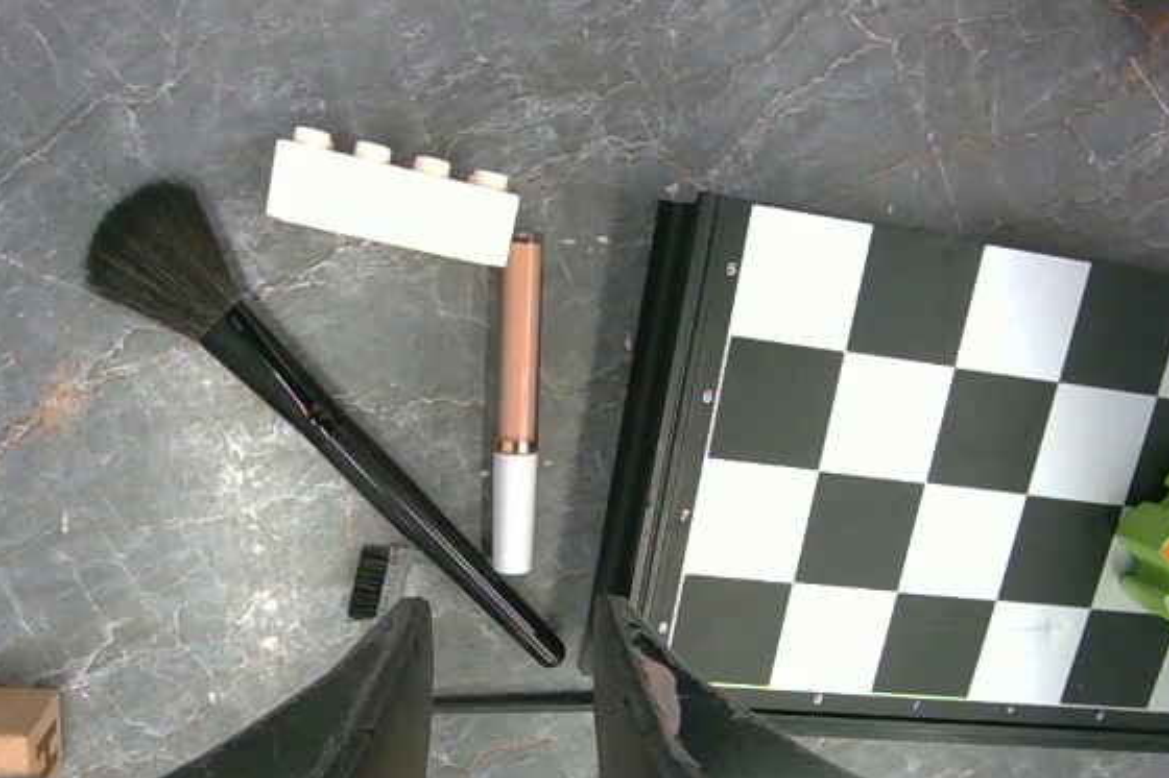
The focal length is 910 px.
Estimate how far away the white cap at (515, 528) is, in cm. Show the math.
Physical size ~ 3.8 cm
Opposite edges: (515, 455), (515, 574)
Size in pixels = 574 - 455 = 119 px
Distance = focal length * physical size / size in pixels = 910 * 3.8 / 119 = 29.1 cm
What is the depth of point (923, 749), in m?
0.34
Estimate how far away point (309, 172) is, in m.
0.23
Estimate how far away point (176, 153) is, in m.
0.25
